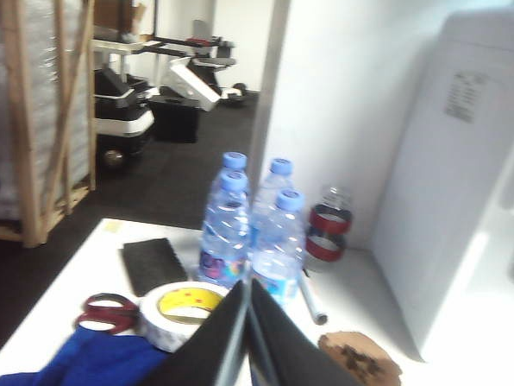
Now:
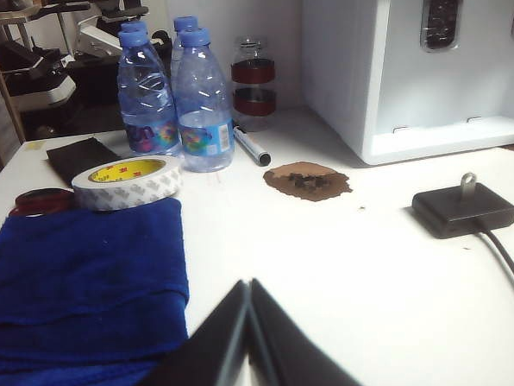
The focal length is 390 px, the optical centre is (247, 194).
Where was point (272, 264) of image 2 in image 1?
out of view
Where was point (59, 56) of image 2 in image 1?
[146, 87]
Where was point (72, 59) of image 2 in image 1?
[157, 92]
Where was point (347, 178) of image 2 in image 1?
[400, 371]
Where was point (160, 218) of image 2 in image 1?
hidden
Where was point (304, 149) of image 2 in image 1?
[362, 314]
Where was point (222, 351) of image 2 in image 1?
on the gripper
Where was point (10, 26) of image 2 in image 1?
[113, 54]
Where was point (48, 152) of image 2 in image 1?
[124, 245]
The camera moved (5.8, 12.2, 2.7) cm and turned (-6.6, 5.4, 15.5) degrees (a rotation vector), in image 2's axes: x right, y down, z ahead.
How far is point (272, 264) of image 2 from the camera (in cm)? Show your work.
Match in image 1: out of view, so can't triangulate
Depth ≈ 34.5 cm
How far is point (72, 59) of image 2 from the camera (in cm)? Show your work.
Match in image 1: (157, 92)
Lens distortion: small
Corrected for the turn = (157, 92) rotated by (6.6, -5.4, -15.5) degrees = (82, 74)
Parallax in y = 74 − 59 = 15 px
Pixels from centre = 74 − 194 = -120 px
Depth = (focal length × move down − pixels from centre × move ahead) / parallax = (390 × 12.2 − (-120) × 2.7) / 15 = (4758 − (-324)) / 15 = 5082 / 15 = 338.8 cm
